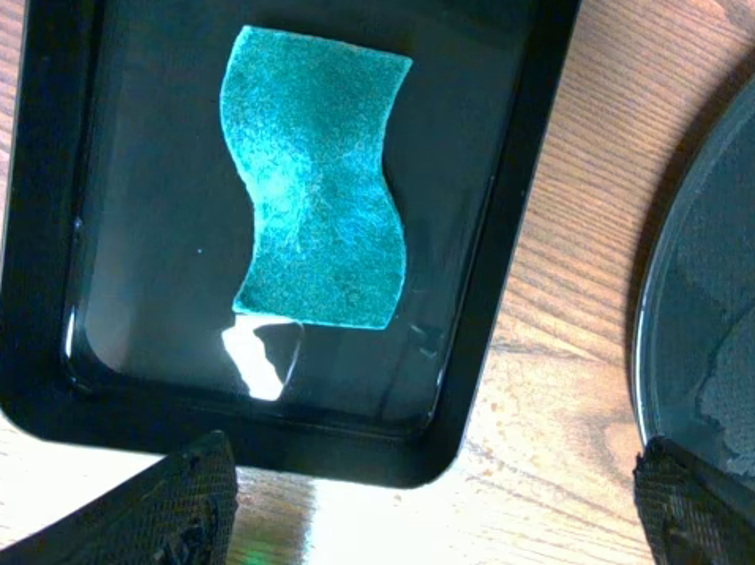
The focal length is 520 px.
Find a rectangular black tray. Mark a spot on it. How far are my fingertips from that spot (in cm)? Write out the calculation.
Where the fingertips would meet: pixel (431, 463), depth ≈ 9.5 cm
Rectangular black tray: pixel (128, 226), depth ≈ 22.1 cm
Forward = object depth - fingertip depth = 22.1 - 9.5 = 12.6 cm
Right of the fingertips ≈ -13.3 cm
Down from the fingertips ≈ -5.8 cm
Distance = sqrt(forward^2 + right^2 + down^2) = sqrt(12.6^2 + (-13.3)^2 + (-5.8)^2) = 19.2 cm
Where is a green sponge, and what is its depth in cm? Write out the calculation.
Pixel: (311, 86)
Edge pixels: (310, 322), (316, 38)
Apparent size = sqrt((316 - 310)^2 + (322 - 38)^2) = 284 px
Real size ≈ 11.2 cm
Depth = focal length * real size / apparent size = 520 * 11.2 / 284 = 20.5 cm
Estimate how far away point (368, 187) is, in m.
0.214
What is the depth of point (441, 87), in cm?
23.0
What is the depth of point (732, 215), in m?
0.264
